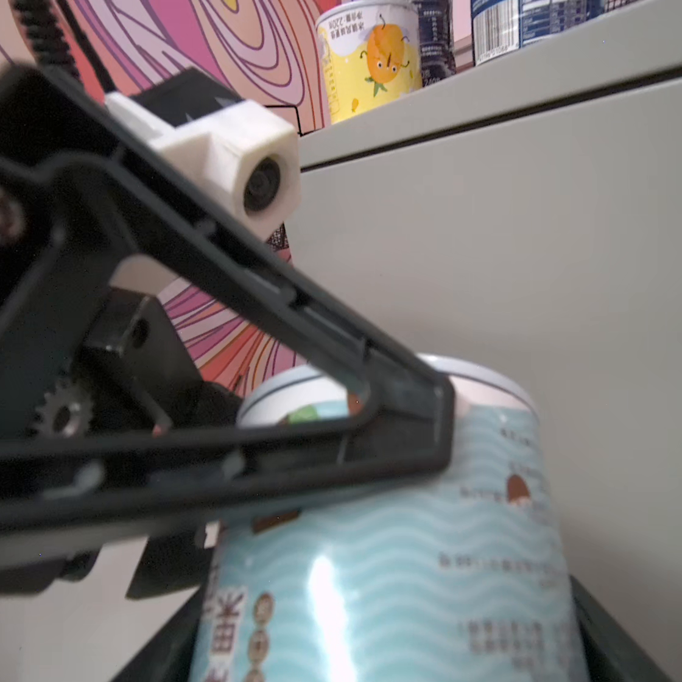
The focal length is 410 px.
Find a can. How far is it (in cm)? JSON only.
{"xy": [367, 34], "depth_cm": 27.4}
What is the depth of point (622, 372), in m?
0.178
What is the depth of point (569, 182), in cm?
17.0
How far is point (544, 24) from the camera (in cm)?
24.1
